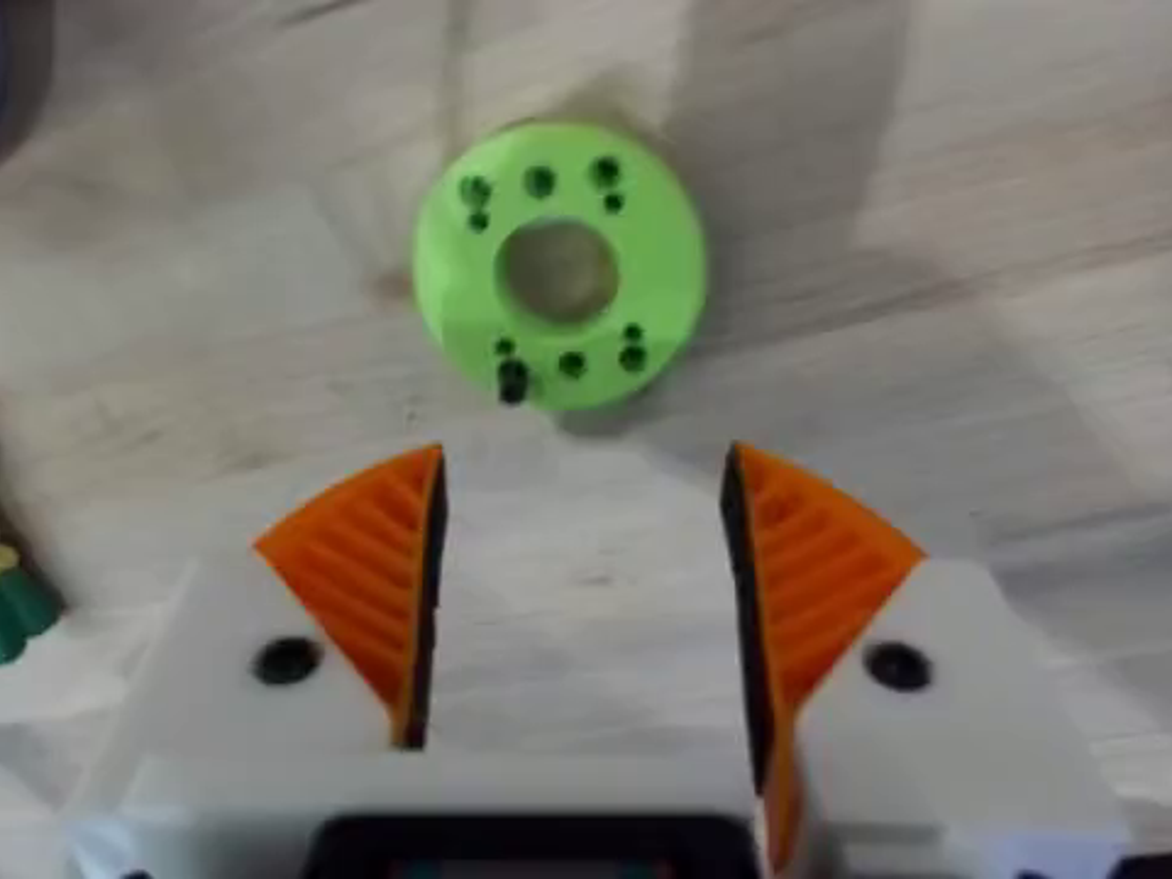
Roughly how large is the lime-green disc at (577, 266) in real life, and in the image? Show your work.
Actual size ~ 8.7 cm
Endpoints: (413, 266), (704, 266)
Apparent size = 704 - 413 = 291 px
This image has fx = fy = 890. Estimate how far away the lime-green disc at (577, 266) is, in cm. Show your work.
Depth = focal length * actual size / apparent size = 890 * 8.7 / 291 = 26.6 cm
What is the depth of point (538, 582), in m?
0.335
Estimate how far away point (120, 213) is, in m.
0.296
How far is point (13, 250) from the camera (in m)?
0.305
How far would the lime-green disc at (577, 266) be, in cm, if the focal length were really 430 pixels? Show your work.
Depth = focal length * actual size / apparent size = 430 * 8.7 / 291 = 12.9 cm
